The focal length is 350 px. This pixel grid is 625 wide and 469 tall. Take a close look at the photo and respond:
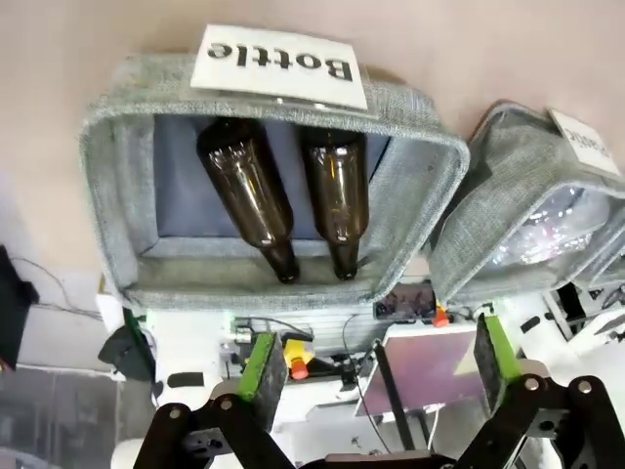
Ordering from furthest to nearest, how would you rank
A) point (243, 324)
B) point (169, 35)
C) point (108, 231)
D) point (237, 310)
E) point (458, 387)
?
point (458, 387), point (243, 324), point (237, 310), point (108, 231), point (169, 35)

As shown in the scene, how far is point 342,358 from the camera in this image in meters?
1.012

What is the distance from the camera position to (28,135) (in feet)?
0.777

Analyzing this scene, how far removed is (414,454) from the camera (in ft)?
0.245

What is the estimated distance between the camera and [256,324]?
769 millimetres

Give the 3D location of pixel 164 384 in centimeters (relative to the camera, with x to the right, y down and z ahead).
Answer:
(-22.6, 22.0, 47.6)

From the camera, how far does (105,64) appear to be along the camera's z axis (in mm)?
218

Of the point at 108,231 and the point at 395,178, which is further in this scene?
the point at 395,178

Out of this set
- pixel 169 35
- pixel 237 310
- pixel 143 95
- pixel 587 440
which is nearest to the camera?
pixel 587 440

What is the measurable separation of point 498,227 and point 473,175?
0.205 feet

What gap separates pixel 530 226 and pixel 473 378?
0.891m

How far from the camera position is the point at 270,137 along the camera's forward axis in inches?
11.57

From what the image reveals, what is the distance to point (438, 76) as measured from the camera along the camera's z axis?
10.92 inches

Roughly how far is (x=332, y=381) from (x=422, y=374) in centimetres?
28.7

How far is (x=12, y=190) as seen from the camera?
0.886ft

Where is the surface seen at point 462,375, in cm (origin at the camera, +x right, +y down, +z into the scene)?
(50.2, 45.6, 105.8)

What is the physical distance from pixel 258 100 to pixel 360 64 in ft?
0.383

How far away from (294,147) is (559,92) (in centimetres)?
29.8

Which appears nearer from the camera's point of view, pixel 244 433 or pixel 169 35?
pixel 244 433

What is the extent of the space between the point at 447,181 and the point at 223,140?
0.187m

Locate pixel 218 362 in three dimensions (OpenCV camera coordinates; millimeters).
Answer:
(-156, 202, 545)

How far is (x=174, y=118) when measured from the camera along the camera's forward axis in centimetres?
25.8

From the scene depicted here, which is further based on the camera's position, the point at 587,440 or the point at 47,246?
the point at 47,246
